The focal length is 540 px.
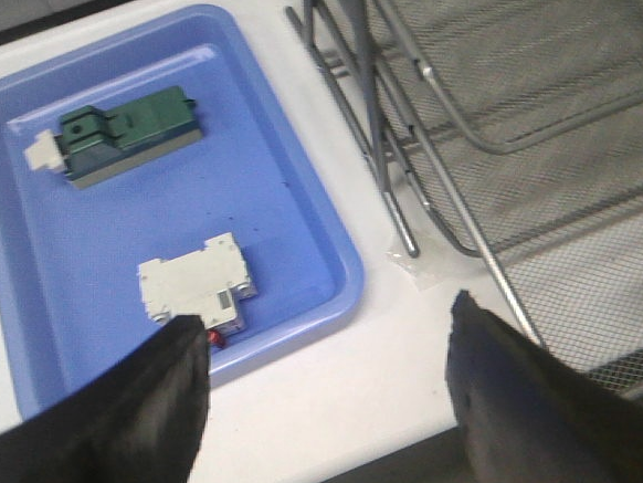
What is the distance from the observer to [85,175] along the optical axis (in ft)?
1.499

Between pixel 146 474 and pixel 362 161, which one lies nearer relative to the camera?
pixel 146 474

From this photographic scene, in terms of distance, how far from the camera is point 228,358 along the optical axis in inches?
15.00

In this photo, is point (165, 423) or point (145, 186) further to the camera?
point (145, 186)

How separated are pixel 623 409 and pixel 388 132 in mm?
331

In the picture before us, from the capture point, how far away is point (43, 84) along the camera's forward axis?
48.9cm

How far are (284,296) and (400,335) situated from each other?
0.306 feet

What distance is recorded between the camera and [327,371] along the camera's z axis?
1.319 feet

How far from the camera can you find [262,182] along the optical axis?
1.512 ft

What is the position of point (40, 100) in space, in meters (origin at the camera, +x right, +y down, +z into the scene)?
(-0.256, -0.129, 0.497)

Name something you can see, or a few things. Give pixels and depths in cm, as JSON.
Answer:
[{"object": "rack", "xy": [494, 147], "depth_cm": 28.0}]

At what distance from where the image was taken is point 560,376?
0.271 ft

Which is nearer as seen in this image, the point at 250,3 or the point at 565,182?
the point at 565,182

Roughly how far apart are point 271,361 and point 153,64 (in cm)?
30.4

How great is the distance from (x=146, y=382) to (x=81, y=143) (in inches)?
15.63

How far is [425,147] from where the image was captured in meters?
0.320

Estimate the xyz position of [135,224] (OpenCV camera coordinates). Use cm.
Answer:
(-15.5, -1.4, 45.5)

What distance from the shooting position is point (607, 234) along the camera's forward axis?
1.380 feet
